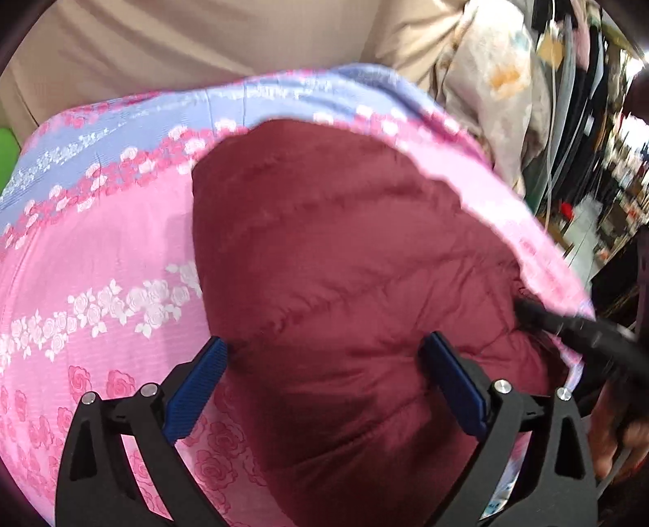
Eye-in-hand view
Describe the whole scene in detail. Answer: A puffy maroon item lies on pink and blue fabric printed with roses and small white flowers, with black gripper jaws with blue pads on either side of it. Behind it is a beige surface, and clothes hang at the upper right above a cluttered area. A bit of bright green shows at the left edge, and part of a hand is visible at the right.
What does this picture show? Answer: A black gripper with blue pads is positioned around a puffy maroon item lying on floral pink and blue fabric.
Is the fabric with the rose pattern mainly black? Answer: No, it's mainly pink.
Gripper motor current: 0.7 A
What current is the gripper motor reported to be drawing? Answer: The gripper motor is drawing 0.7 A.
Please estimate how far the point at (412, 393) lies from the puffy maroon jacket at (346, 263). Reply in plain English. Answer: Straight line: 7 cm.
